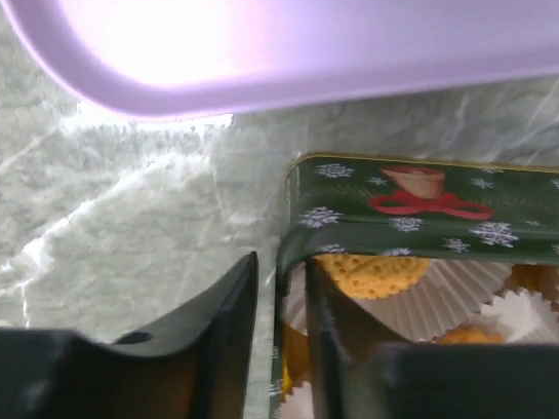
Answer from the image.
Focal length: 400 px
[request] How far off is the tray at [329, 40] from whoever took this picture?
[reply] 121 millimeters
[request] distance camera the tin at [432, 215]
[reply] 104 millimeters
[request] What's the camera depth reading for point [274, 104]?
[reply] 124 millimeters
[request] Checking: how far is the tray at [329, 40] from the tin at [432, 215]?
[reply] 61 millimeters
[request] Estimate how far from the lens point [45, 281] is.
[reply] 185 millimeters
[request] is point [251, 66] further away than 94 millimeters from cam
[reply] Yes
